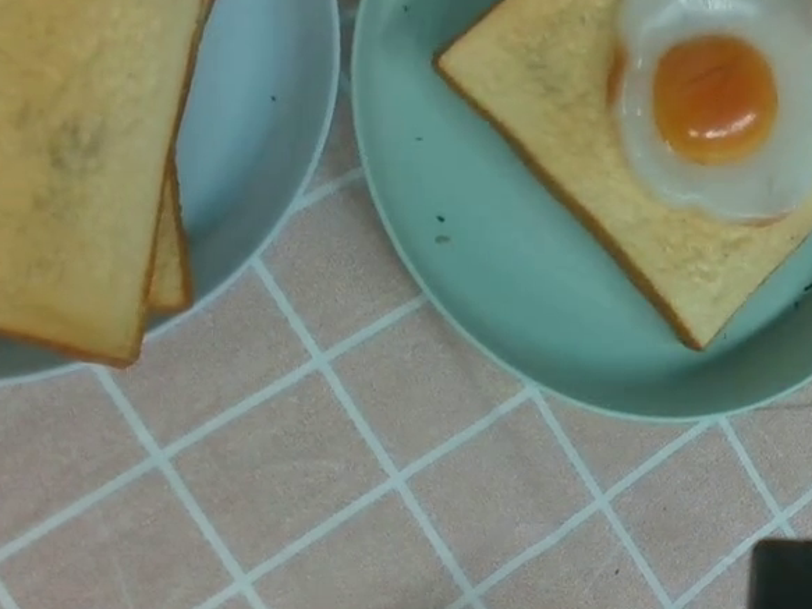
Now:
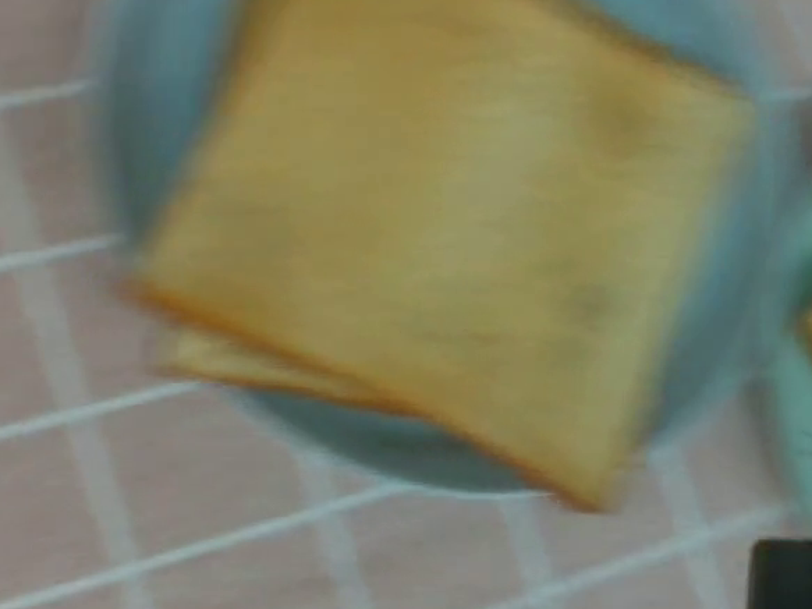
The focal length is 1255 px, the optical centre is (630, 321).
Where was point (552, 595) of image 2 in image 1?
[177, 451]
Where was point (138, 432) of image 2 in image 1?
out of view
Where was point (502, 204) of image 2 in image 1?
out of view
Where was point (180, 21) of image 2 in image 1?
out of view
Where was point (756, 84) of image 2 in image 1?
out of view
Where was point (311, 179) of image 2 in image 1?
out of view
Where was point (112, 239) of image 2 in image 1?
out of view
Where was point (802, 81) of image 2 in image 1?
out of view
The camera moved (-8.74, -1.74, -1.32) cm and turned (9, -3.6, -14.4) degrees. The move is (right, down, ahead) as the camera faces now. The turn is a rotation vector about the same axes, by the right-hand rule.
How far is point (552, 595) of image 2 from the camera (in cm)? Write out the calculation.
Match in image 1: (177, 451)
Lens distortion: small
Corrected for the turn = (177, 451) rotated by (-9, 3.6, 14.4) degrees = (212, 539)
Shift in x = 212 - 552 = -340 px
Pixels from centre = 212 - 630 = -418 px
Depth = (focal length * move right - pixels from centre * move ahead) / shift = (1255 * (-8.74) - (-418) * (-1.32)) / (-340) = (-10968.7 - 551.76) / (-340) = -11520.46 / (-340) = 33.9 cm
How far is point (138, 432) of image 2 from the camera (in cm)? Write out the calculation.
Match in image 1: out of view, so can't triangulate
Estimated depth: about 31.0 cm
